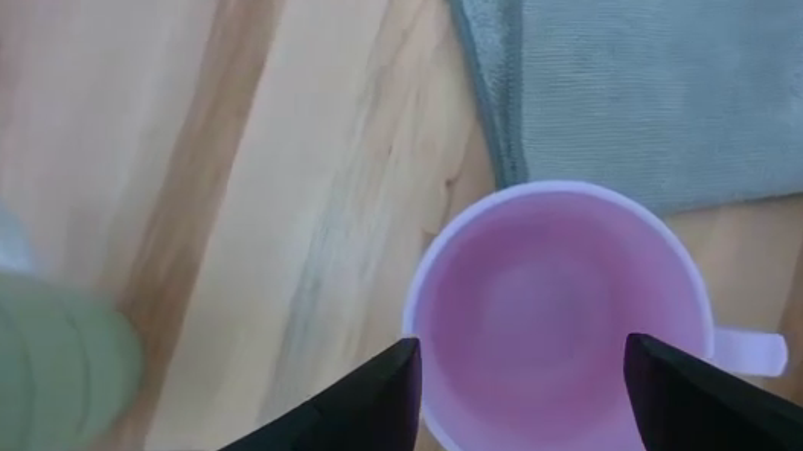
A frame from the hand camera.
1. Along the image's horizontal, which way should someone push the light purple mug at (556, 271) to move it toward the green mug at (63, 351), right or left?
left
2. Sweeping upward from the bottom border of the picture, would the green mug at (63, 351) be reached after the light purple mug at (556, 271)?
no
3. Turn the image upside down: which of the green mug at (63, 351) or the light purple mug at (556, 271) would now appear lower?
the light purple mug
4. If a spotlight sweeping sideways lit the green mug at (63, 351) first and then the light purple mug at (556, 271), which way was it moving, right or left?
right
